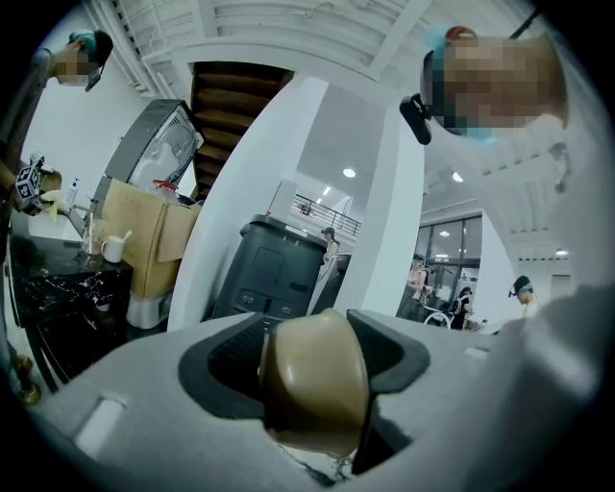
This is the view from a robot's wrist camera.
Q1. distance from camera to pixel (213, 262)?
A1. 85.0 centimeters

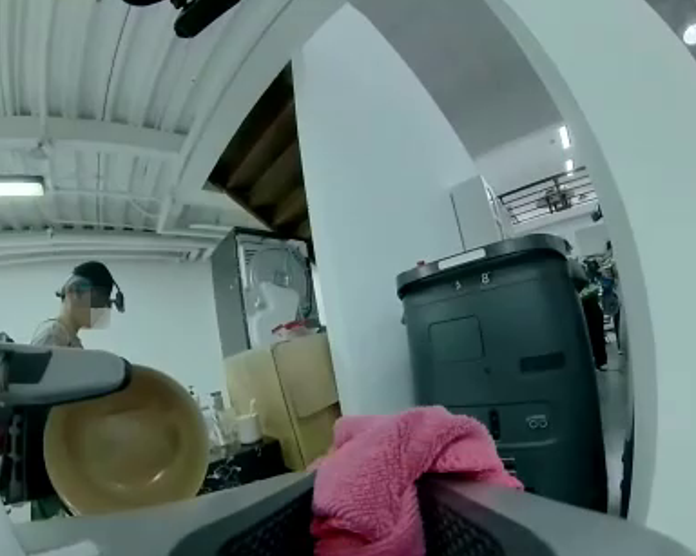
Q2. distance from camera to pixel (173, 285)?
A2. 305.9 centimeters

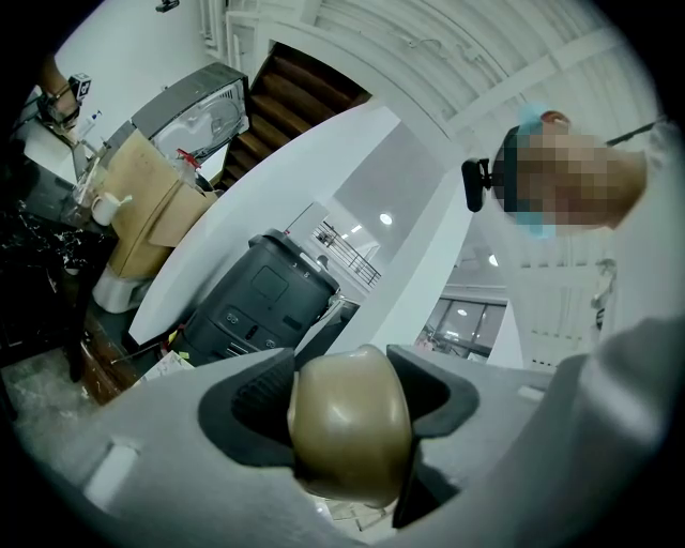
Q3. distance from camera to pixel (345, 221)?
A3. 582.9 centimeters

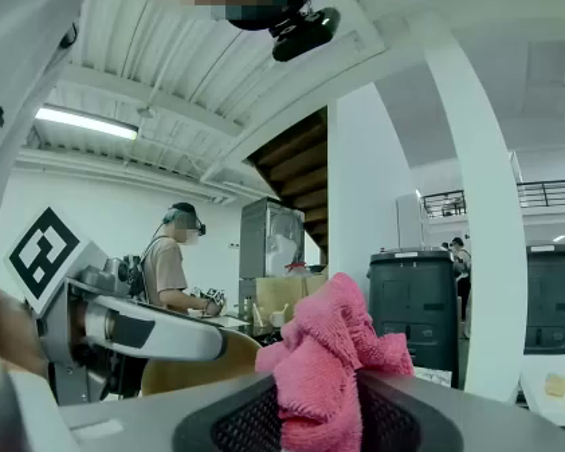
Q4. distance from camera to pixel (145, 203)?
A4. 311.1 centimeters

